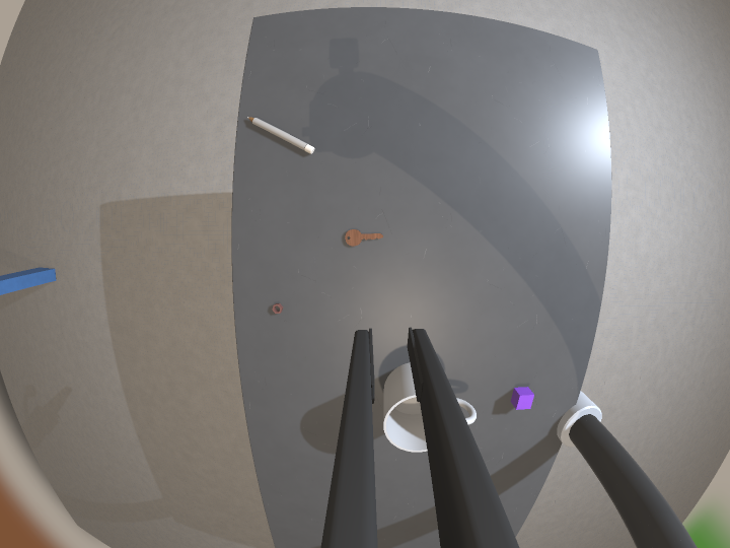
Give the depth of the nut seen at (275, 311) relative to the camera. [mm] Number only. 423
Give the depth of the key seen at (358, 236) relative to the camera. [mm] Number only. 402
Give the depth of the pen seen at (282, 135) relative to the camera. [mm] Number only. 379
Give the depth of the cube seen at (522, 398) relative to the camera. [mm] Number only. 404
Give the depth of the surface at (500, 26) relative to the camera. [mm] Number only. 340
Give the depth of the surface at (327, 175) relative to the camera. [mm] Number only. 395
